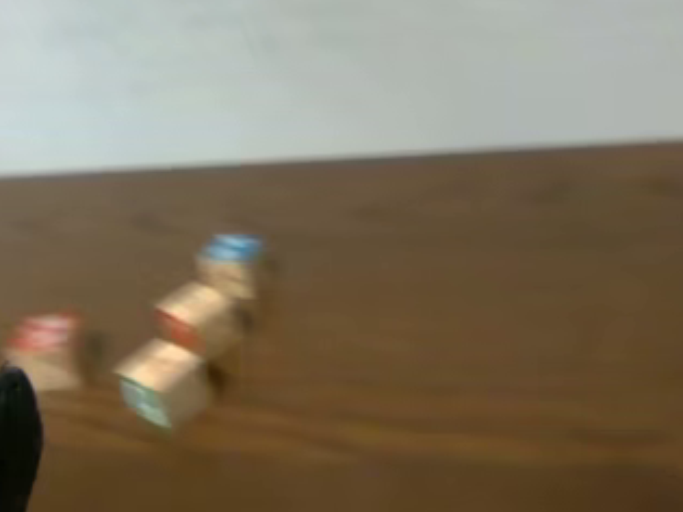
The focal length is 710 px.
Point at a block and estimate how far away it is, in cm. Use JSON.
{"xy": [165, 382], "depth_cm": 35.6}
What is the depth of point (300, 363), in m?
0.40
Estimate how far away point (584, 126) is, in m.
0.60
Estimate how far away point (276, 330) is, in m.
0.43
